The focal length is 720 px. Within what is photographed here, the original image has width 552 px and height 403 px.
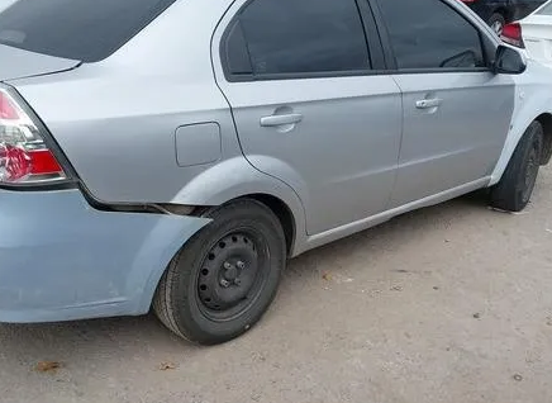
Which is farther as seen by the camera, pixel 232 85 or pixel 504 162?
pixel 504 162

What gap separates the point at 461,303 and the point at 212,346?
4.48ft

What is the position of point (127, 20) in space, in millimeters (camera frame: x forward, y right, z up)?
(2963, -623, 755)

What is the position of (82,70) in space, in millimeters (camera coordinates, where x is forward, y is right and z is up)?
(2702, -737, 500)

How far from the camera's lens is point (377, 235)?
181 inches

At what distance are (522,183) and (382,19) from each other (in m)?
1.92

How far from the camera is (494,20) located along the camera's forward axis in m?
13.0

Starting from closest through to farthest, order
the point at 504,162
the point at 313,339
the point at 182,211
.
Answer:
the point at 182,211 → the point at 313,339 → the point at 504,162

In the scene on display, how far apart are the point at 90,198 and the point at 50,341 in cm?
95

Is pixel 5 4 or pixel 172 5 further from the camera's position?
pixel 5 4

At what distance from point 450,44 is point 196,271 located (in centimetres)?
219

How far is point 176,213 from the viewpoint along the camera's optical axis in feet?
9.29

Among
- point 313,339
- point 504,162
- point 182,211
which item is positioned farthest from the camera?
point 504,162

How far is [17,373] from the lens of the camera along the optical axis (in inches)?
118

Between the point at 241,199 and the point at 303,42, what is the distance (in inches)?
32.7

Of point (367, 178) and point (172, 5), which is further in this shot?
point (367, 178)

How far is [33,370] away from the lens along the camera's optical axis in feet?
9.88

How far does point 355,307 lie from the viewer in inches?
145

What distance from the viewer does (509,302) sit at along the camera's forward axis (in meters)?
3.83

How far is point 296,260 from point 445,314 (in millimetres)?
924

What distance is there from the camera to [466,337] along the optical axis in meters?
3.46

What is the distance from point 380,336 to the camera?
135 inches

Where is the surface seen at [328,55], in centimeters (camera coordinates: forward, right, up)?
(347, 25, 71)
